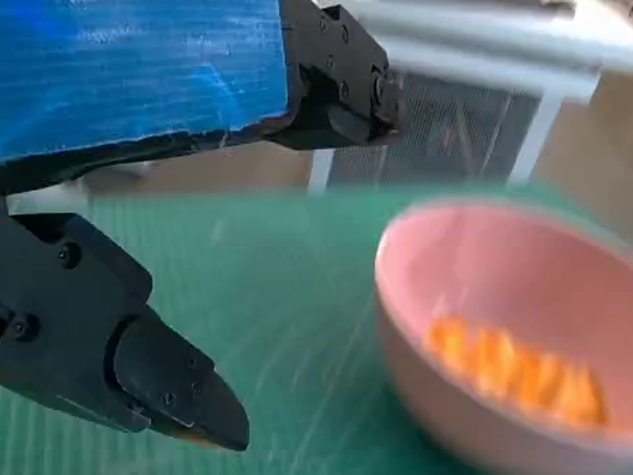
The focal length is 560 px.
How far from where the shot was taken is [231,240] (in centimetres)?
47.6

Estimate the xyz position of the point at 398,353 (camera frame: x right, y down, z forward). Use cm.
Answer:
(4.3, 6.0, 29.7)

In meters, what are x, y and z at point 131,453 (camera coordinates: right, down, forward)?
(-0.102, 0.119, 0.306)

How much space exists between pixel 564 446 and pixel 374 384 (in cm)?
14.1

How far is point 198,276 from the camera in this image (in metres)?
0.432

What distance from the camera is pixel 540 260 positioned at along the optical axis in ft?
1.349

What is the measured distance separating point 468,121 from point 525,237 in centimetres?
82.3

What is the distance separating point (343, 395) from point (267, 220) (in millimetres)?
196

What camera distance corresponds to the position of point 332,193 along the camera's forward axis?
56.3 centimetres

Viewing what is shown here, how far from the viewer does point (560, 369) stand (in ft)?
1.202

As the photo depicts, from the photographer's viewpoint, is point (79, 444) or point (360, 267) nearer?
point (79, 444)

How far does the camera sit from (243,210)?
515 mm

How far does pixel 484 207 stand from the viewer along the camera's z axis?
40.9 cm

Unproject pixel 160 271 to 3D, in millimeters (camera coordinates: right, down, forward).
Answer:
(-122, 26, 429)

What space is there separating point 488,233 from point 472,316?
2.50 inches

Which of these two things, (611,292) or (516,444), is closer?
(516,444)

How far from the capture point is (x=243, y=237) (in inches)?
18.98

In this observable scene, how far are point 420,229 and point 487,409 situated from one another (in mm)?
162

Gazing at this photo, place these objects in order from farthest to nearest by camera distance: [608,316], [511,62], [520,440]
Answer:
[511,62] > [608,316] > [520,440]

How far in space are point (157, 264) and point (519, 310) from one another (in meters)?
0.278

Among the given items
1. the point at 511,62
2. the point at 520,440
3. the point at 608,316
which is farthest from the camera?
the point at 511,62

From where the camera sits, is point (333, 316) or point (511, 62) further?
point (511, 62)

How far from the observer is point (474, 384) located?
0.264m
